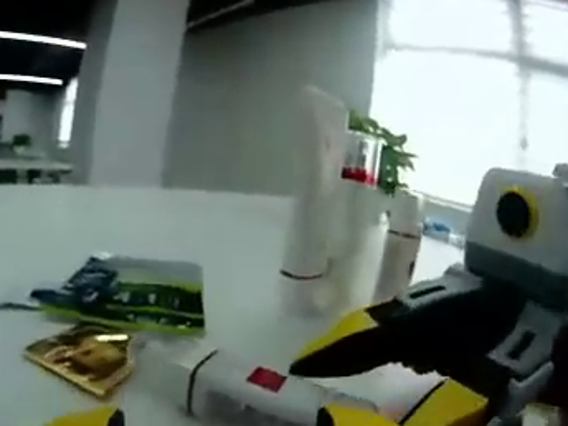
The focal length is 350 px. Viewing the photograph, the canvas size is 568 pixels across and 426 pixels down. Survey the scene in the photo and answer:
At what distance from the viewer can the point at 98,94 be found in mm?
2471

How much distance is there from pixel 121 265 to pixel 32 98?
571.2 centimetres

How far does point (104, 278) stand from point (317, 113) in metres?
0.234

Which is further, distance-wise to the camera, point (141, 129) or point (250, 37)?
point (250, 37)

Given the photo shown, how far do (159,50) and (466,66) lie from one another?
8.326 ft

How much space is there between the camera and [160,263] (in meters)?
0.361

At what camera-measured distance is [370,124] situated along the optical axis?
1165mm

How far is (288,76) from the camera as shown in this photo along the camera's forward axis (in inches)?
121.58

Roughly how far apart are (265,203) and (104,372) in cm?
103.8

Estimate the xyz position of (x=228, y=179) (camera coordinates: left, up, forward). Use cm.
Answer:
(55.3, 34.5, 351.4)

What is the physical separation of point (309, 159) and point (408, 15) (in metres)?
2.885

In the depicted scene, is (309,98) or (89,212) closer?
(309,98)

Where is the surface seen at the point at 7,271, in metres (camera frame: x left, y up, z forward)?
(0.248, -0.048, 0.242)

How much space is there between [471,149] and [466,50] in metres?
0.767

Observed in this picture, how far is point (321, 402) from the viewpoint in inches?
5.26

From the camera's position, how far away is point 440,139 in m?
2.370

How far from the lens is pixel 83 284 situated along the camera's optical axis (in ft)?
0.836

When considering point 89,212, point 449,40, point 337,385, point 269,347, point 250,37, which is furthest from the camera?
point 250,37

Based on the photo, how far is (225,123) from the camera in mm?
3550

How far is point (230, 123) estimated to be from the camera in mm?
3515

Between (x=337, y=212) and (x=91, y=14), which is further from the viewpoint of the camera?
(x=91, y=14)

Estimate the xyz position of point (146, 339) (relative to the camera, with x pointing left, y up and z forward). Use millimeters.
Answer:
(87, -81, 202)

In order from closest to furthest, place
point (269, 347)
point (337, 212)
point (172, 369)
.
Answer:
point (172, 369) < point (269, 347) < point (337, 212)
